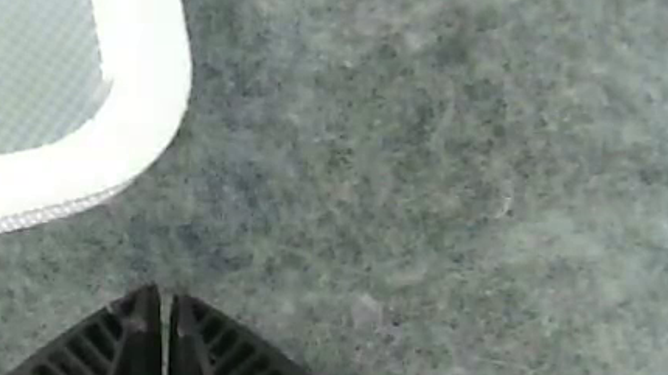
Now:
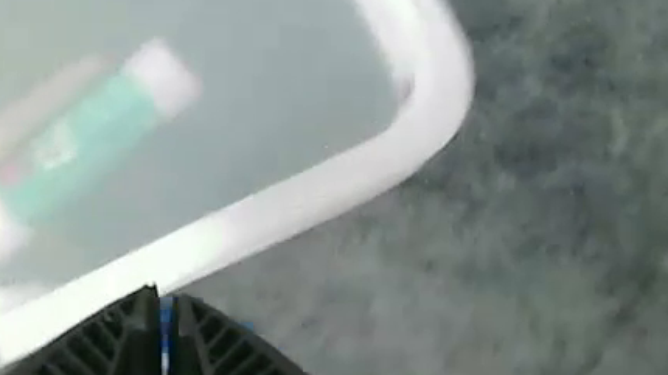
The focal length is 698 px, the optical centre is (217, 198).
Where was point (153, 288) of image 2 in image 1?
moved
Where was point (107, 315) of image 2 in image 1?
on the gripper
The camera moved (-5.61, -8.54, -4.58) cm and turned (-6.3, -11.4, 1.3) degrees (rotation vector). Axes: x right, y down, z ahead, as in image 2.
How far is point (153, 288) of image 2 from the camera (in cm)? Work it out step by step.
In image 1: it moved, so can't triangulate
Estimated depth ≈ 13.2 cm
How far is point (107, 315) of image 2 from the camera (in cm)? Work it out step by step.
In image 1: it moves with the camera, so can't triangulate
Estimated depth ≈ 12.4 cm
